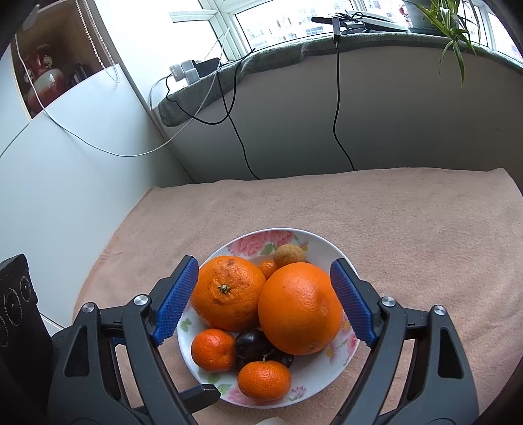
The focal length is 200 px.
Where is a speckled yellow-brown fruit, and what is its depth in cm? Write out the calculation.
Pixel: (287, 254)
Edge pixels: (273, 258), (303, 251)
Size in the image = sqrt((303 - 273)**2 + (258 - 251)**2) = 31 px
True size ~ 2.9 cm
Depth = focal length * true size / size in the image = 200 * 2.9 / 31 = 18.7 cm
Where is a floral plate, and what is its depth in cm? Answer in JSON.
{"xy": [313, 372], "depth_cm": 10.9}
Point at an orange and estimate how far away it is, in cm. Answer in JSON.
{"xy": [229, 285], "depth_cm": 15.3}
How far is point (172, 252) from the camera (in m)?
0.30
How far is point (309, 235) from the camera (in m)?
0.19
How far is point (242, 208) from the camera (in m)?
0.31
